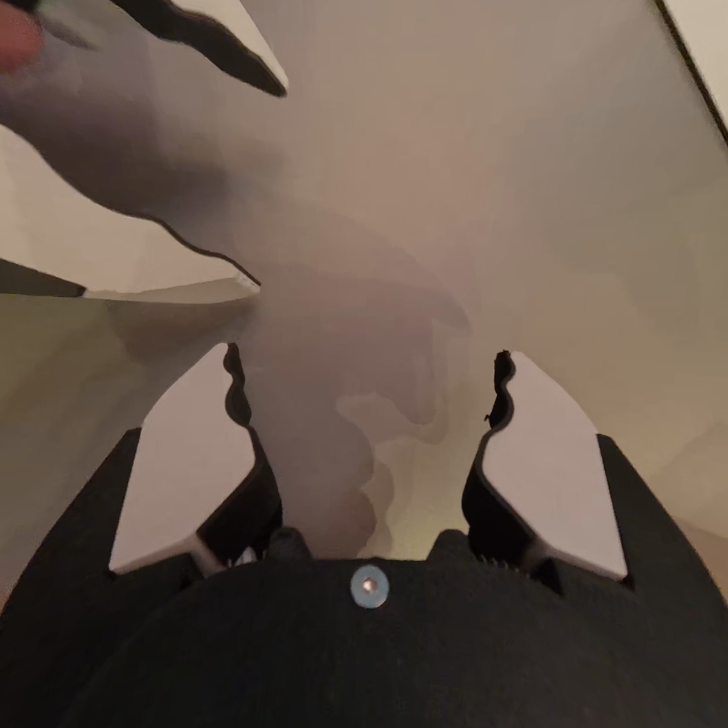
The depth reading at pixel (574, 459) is 75 millimetres.
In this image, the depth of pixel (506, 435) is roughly 80 millimetres.
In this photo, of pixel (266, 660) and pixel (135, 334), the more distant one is pixel (135, 334).
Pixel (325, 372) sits 146 millimetres from the camera.
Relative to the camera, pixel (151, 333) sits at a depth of 136 millimetres.
